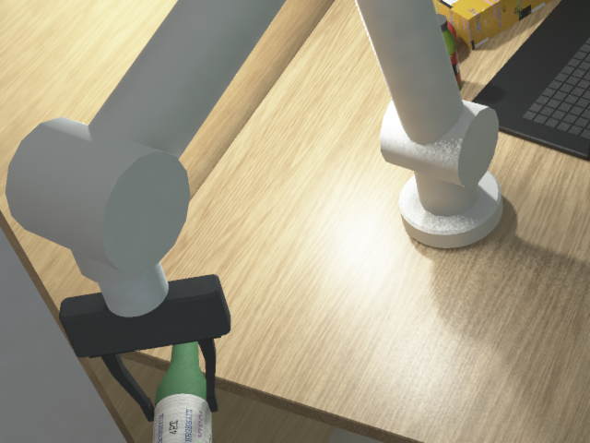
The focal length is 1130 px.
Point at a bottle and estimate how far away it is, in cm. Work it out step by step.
Position in the image: (182, 400)
Edges: (156, 392), (206, 392)
Size in the image = 206 - 156 = 50 px
Actual size ≈ 5.3 cm
Distance = focal length · actual size / size in the image = 1130 · 5.3 / 50 = 119.8 cm
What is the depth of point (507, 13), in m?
1.824
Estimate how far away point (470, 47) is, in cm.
182.4
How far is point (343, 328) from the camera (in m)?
1.490
